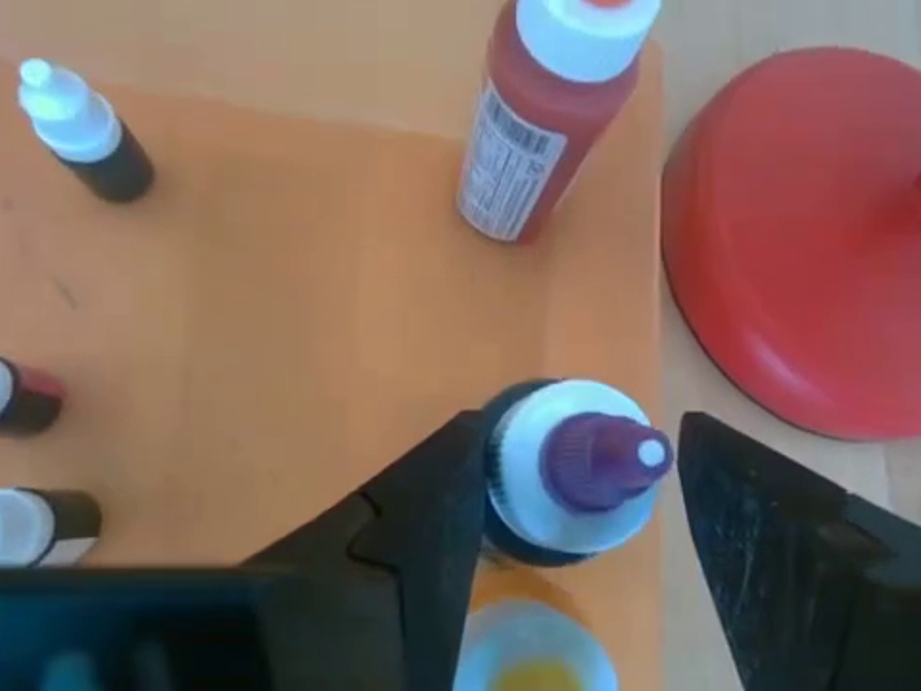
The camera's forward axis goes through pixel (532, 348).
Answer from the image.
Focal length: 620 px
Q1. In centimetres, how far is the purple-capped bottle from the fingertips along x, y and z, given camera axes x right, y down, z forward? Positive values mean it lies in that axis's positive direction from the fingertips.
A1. (-0.3, -0.2, -2.5)

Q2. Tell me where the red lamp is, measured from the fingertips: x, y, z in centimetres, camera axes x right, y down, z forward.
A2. (10.0, -5.1, 10.0)

